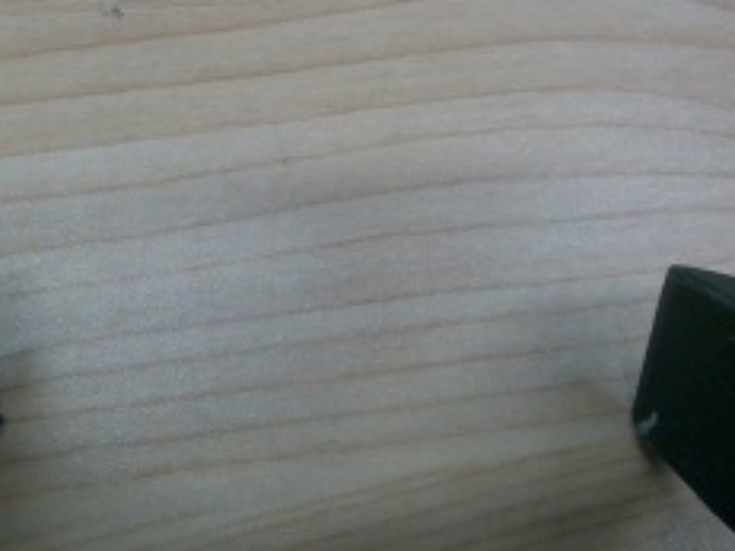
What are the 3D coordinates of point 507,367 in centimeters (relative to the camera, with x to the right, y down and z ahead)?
(2.0, 1.3, 10.5)

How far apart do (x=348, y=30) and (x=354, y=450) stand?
0.076 metres

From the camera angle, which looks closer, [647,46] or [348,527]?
[348,527]

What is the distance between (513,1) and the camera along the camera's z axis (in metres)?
0.137

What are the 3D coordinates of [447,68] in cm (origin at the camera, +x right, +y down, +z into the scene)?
(1.4, -3.7, 12.8)

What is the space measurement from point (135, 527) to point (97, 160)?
0.058m

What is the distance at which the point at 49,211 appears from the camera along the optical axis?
10.3 centimetres

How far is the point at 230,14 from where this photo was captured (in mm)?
125

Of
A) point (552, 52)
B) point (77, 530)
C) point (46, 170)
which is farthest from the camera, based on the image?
point (552, 52)

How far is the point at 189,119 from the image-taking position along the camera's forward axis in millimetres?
115

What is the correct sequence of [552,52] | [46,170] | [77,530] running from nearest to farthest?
[77,530] < [46,170] < [552,52]

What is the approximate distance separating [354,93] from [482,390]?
0.055 m

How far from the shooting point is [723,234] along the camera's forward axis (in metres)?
0.122

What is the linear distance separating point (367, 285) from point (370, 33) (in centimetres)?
5.1

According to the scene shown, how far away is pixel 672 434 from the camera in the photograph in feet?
0.303

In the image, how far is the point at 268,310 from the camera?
103 millimetres

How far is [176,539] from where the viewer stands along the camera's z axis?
8.7 centimetres

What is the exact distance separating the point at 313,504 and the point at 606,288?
5.6cm

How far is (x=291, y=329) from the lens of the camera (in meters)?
0.102

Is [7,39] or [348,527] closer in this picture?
[348,527]

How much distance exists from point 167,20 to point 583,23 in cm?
7.8

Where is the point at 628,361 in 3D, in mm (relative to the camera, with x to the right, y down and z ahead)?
(37, 13, 109)
